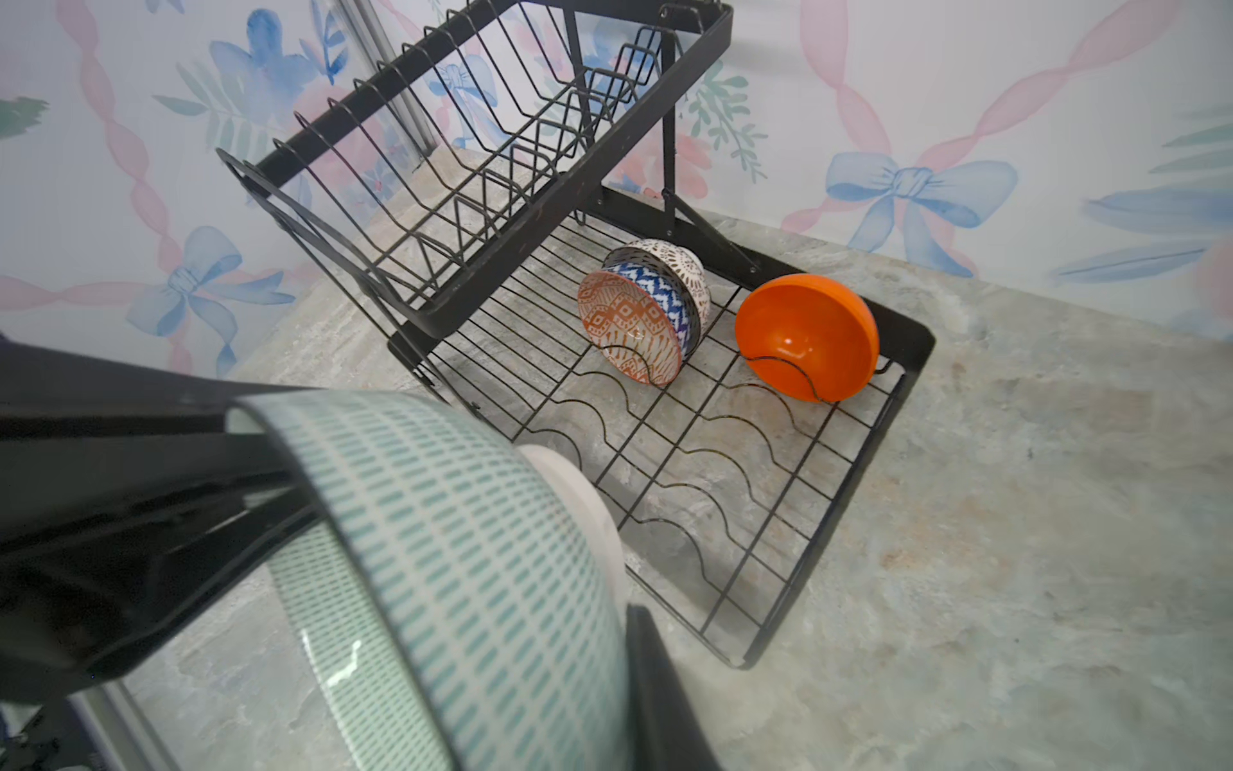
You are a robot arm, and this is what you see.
the orange bowl measured width - 11 centimetres.
lens-to-orange bowl distance - 35 centimetres.
